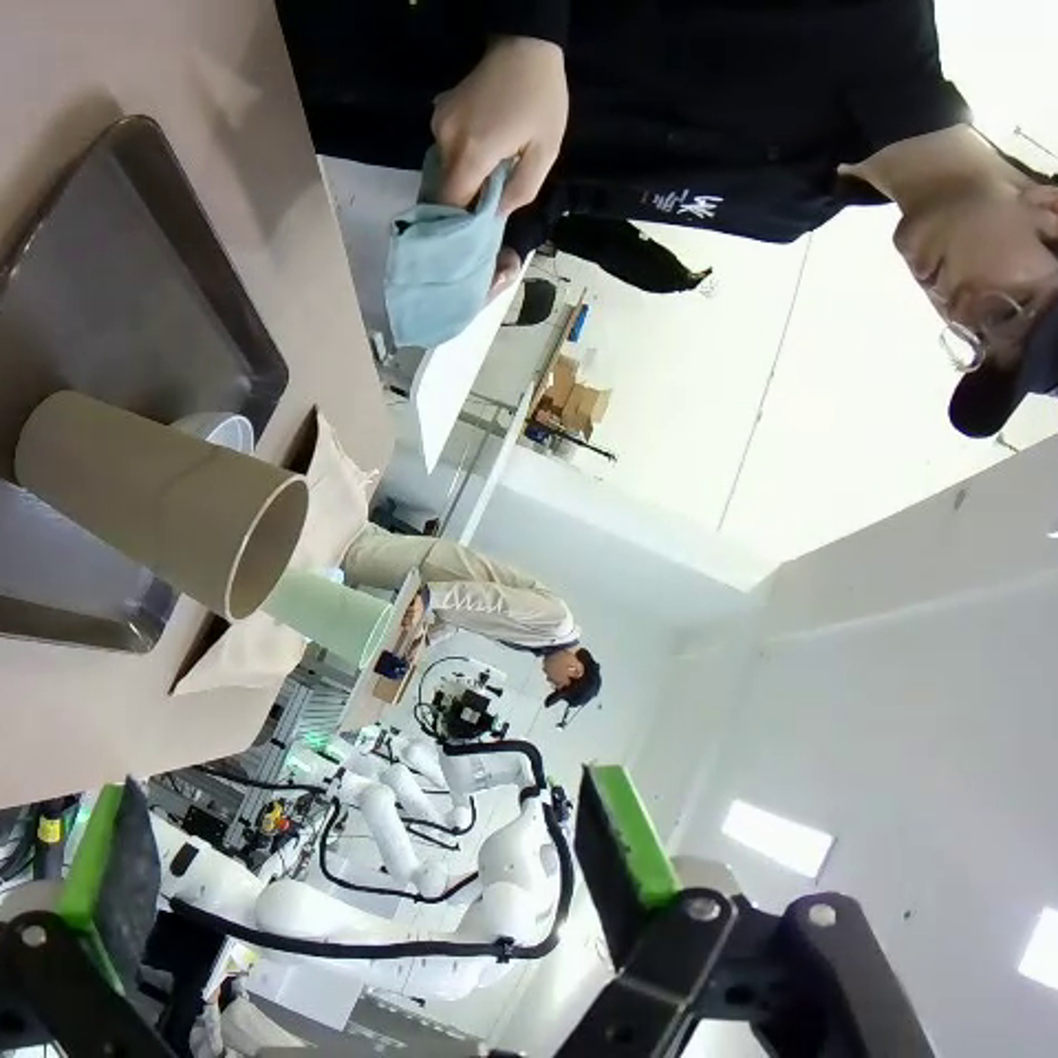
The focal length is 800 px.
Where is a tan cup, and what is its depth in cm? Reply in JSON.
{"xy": [210, 516], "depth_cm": 38.1}
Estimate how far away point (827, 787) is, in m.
2.716
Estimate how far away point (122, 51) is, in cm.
34.3
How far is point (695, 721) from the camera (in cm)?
468.7
